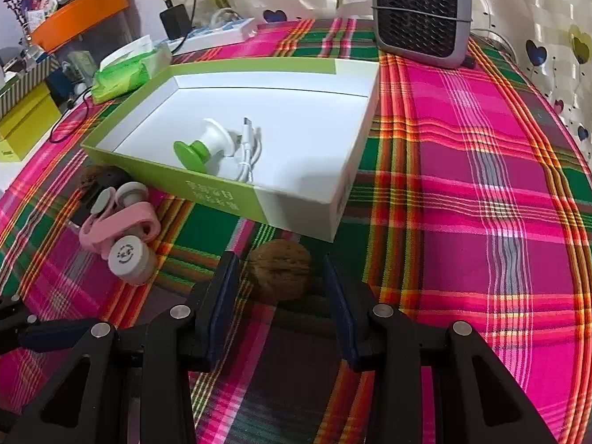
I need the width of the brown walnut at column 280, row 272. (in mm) 28 mm
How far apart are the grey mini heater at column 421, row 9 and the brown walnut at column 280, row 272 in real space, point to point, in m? 0.292 m
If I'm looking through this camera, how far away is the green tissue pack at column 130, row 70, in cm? 35.2 cm
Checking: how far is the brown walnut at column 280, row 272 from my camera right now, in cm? 11.3 cm
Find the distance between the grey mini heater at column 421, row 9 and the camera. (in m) 0.213 m
